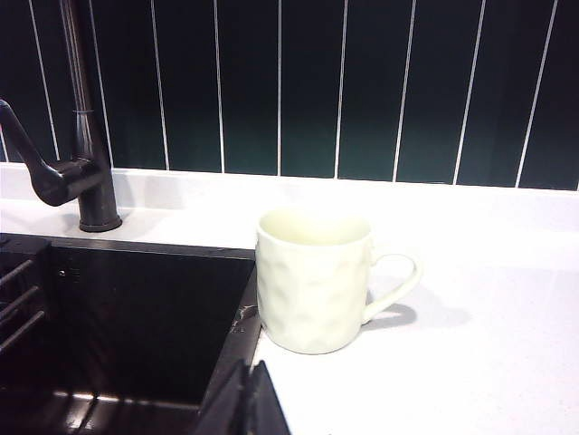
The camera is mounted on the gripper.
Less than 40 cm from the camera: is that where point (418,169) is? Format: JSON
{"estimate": false}
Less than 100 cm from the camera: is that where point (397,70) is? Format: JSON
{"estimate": true}
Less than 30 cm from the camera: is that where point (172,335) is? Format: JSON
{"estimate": false}
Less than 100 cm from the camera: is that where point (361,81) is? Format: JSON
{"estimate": true}
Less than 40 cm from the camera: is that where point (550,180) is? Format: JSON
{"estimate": false}
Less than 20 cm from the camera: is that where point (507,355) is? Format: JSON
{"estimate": false}
